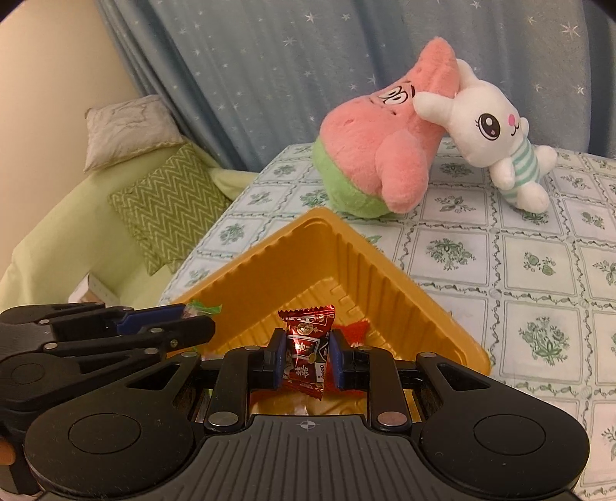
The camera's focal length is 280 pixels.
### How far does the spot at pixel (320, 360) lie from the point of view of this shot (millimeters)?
Approximately 135 millimeters

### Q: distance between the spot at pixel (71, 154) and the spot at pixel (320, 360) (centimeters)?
Approximately 144.8 centimeters

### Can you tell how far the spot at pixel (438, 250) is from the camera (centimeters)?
Approximately 28.2 centimeters

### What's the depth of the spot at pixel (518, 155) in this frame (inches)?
Approximately 9.4 inches

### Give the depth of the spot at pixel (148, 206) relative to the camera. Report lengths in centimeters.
Approximately 93.5 centimeters

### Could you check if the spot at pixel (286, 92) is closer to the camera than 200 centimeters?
Yes

